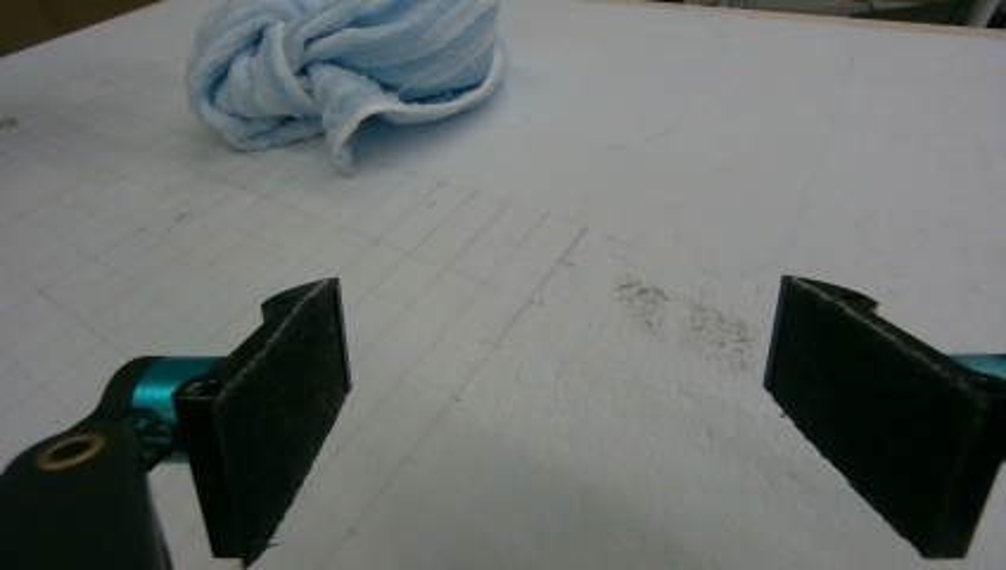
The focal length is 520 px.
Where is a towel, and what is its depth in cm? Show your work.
Pixel: (345, 65)
Opposite edges: (188, 85), (497, 85)
Size in the image = 497 − 188 = 309 px
Physical size ≈ 16.6 cm
Depth = focal length × physical size ÷ size in the image = 520 × 16.6 ÷ 309 = 27.9 cm
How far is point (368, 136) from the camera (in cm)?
29.2
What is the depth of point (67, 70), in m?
0.44
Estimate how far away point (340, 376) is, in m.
0.10
